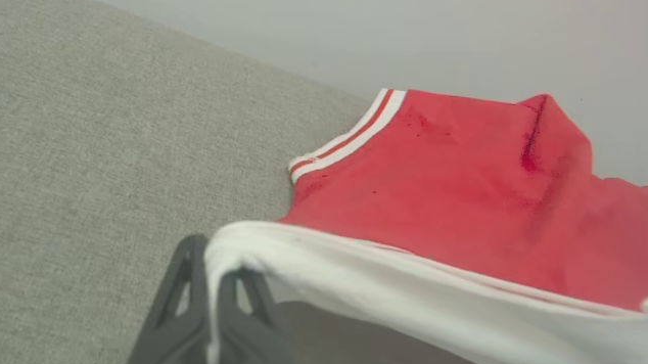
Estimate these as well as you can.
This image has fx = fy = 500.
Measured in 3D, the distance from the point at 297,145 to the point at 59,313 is 17 cm.
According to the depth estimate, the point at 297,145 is 30 cm from the camera.
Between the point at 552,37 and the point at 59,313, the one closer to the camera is the point at 59,313.
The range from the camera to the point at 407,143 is 30 cm.
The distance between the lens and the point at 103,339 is 16 cm.
